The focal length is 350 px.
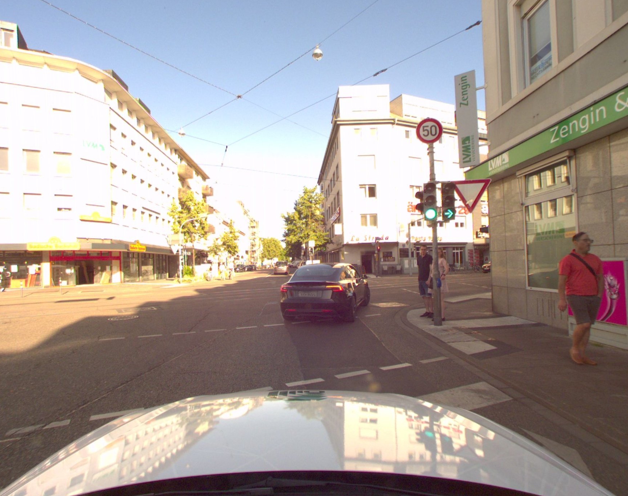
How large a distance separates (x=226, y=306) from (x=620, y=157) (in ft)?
32.8

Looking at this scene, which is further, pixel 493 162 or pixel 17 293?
pixel 17 293

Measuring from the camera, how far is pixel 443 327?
737 centimetres

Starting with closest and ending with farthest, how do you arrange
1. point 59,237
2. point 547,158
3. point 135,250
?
point 547,158 → point 59,237 → point 135,250

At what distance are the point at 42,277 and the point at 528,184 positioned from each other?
2827 centimetres

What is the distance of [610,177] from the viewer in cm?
595

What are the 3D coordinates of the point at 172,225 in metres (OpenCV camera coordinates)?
(-14.07, -2.12, 33.67)

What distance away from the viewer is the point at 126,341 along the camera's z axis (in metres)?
6.50

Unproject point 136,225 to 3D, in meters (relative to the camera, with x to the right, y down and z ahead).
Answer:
(-16.48, -2.04, 31.36)

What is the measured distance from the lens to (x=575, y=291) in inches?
194

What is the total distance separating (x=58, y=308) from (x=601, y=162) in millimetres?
15075

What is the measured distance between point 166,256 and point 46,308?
90.7ft

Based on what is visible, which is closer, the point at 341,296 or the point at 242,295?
the point at 341,296

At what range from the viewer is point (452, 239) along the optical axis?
41158mm

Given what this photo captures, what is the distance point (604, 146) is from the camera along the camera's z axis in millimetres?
6079

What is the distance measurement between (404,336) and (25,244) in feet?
82.6

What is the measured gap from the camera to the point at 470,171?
949 cm

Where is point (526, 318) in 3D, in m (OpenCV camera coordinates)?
(4.59, 1.53, 7.96)

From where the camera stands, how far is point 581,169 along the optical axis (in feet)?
21.4

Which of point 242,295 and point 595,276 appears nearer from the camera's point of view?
point 595,276

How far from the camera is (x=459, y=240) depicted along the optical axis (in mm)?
41763

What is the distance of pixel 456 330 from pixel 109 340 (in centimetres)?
683

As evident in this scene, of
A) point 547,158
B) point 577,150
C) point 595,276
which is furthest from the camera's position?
point 547,158
